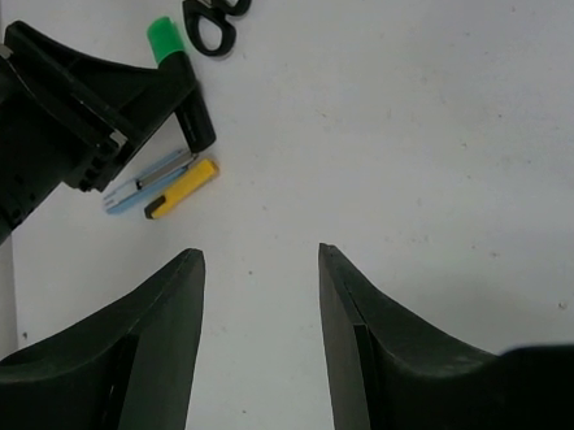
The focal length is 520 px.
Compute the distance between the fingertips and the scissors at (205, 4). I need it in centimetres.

That's about 26.1 centimetres.

